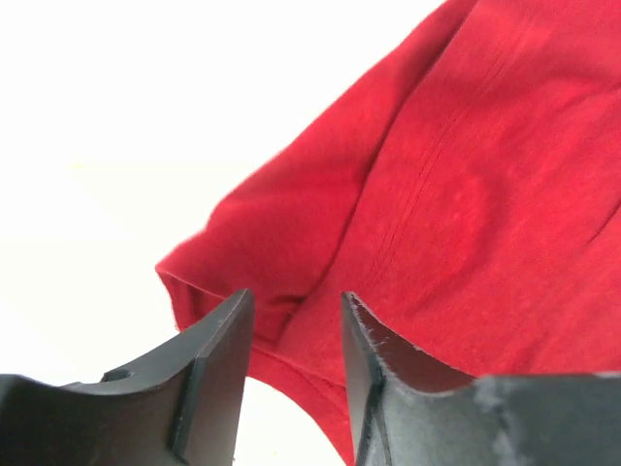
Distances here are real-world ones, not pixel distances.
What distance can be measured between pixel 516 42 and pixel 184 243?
0.170m

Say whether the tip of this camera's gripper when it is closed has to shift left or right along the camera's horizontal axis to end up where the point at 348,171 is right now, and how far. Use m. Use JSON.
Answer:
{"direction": "right", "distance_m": 0.023}

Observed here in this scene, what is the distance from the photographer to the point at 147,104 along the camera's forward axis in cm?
16.7

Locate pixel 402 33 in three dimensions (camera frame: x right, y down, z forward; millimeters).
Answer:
(38, -90, 167)

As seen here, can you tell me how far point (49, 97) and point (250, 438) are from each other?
200 millimetres

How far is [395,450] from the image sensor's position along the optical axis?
0.060m

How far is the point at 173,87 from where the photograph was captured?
167 millimetres

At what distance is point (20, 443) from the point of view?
3.6 centimetres

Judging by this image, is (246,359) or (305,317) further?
(305,317)

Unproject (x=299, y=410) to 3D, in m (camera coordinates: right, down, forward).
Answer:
(-0.010, 0.098, 0.213)

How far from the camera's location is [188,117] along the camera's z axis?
17.0cm

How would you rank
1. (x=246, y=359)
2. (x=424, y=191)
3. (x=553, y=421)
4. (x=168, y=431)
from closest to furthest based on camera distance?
(x=553, y=421)
(x=168, y=431)
(x=246, y=359)
(x=424, y=191)

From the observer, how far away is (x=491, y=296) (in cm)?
19.8

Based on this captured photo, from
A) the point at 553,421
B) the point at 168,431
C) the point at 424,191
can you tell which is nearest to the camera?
the point at 553,421

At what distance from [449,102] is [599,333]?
15.3 cm

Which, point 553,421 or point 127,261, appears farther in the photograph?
point 127,261

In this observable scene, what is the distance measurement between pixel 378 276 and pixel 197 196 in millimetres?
96

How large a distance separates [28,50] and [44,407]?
0.594ft

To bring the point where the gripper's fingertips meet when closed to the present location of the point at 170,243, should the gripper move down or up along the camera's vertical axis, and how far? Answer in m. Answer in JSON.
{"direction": "up", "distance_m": 0.021}

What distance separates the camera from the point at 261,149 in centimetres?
17.6

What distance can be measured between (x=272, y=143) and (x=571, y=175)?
14.6cm

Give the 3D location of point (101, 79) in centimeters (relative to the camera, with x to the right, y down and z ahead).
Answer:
(-9.4, -6.9, 16.4)

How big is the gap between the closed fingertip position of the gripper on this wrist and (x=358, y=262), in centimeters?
4.9

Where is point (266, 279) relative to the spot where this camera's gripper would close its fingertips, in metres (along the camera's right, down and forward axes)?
(-0.016, -0.004, 0.035)

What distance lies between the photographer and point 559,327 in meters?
0.204

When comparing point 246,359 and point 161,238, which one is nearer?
point 246,359

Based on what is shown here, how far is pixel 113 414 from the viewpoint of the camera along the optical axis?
0.150 ft
